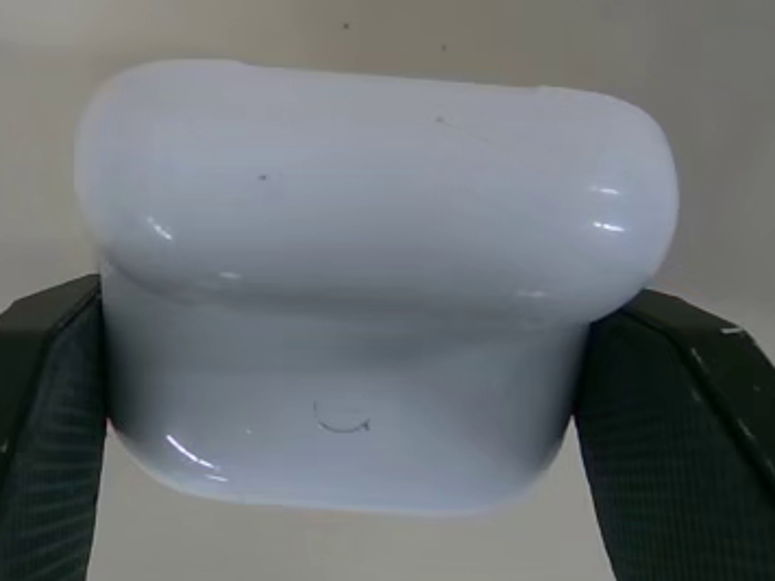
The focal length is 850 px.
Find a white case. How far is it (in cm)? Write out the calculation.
Location: (371, 279)
Edges: (102, 271), (612, 312)
Size in the image = √((612 − 102)² + (312 − 271)²) = 512 px
Actual size ≈ 5.0 cm
Distance = focal length × actual size ÷ size in the image = 850 × 5.0 ÷ 512 = 8.3 cm
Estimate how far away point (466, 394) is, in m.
0.09
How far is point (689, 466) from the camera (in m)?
0.07
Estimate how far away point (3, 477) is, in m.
0.06
